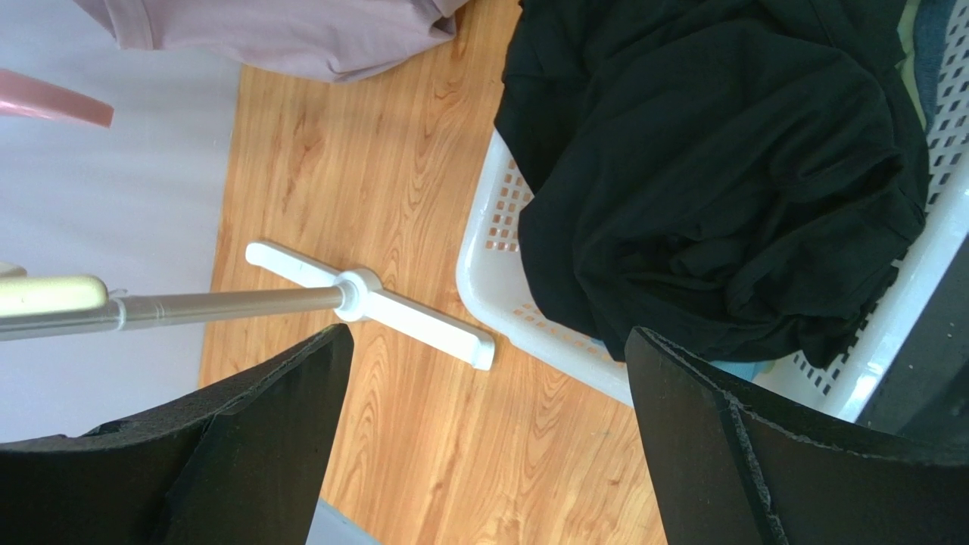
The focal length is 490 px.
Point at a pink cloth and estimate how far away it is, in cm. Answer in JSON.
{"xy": [331, 40], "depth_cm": 43.4}
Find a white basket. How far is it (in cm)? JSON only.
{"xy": [836, 388], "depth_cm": 26.9}
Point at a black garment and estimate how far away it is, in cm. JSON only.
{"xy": [708, 126], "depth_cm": 24.7}
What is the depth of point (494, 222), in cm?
37.2
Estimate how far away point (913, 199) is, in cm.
24.1
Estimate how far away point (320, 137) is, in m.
0.59
